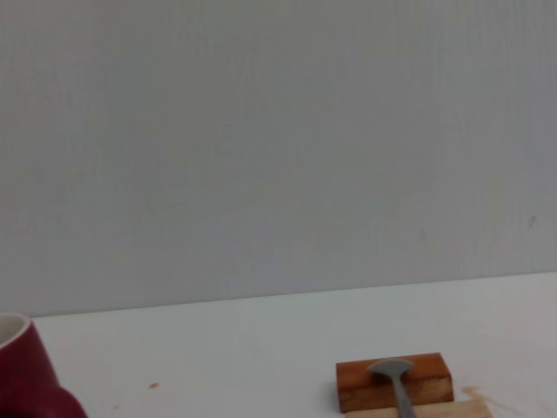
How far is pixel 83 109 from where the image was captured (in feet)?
1.534

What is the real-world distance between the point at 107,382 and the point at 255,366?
10.3 cm

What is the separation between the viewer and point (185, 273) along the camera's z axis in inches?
19.77

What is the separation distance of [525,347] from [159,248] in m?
0.319

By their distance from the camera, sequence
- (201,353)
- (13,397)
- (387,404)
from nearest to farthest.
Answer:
(13,397) < (387,404) < (201,353)

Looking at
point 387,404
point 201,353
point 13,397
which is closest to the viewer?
point 13,397

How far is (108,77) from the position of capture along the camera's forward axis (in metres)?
0.456

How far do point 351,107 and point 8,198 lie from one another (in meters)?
0.332

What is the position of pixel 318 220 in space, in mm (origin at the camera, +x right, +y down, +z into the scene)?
(31, 9, 470)

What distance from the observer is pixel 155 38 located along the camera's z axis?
1.450 feet

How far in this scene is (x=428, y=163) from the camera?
445mm

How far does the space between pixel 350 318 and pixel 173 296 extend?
0.185m

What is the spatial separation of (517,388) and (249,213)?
26.3 cm

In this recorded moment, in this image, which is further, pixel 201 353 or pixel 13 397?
pixel 201 353

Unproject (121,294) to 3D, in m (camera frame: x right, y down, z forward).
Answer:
(-0.160, 0.083, 0.519)

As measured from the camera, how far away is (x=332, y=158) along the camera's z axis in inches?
17.82

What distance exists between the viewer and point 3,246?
0.521m

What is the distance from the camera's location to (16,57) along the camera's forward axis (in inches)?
18.24

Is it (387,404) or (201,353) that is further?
(201,353)

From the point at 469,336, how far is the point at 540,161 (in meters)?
0.169

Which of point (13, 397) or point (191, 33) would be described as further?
point (191, 33)

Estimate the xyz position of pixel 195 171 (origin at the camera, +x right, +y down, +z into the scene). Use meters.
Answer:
(-0.080, -0.035, 0.471)

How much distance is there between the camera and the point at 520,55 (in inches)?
16.31
